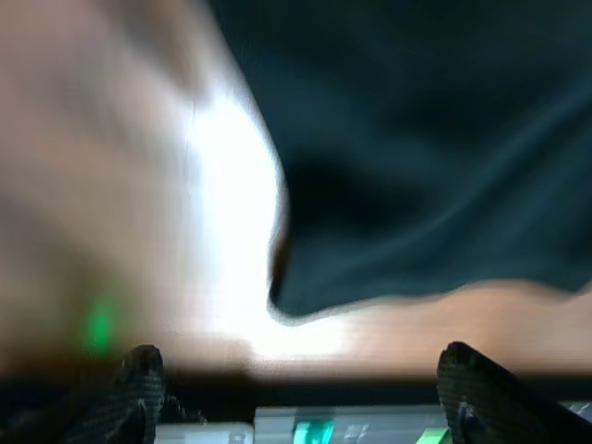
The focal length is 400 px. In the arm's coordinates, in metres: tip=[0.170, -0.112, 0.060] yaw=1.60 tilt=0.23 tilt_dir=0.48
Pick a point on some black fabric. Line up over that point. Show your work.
Black fabric: pixel (481, 128)
Where the gripper would land: (282, 192)
Error right in the picture ≈ 0.073 m
Error up in the picture ≈ 0.024 m
Picture right, in the arm's axes = (cos(yaw), sin(yaw)) = (cos(1.60), sin(1.60)) = (-0.029, 1.000)
Picture up, in the arm's axes = (-sin(yaw), cos(yaw)) = (-1.000, -0.029)
Move = error right * picture right + error up * picture up = 0.073 * (-0.029, 1.000) + 0.024 * (-1.000, -0.029) = (-0.026, 0.072) m
Target = tip + move = (0.170, -0.112) + (-0.026, 0.072) = (0.144, -0.040) m
Length of the move = sqrt((-0.026)^2 + 0.072^2) = 0.077 m
Lined up already (within 0.02 m)? 0.077 >= 0.02, so no
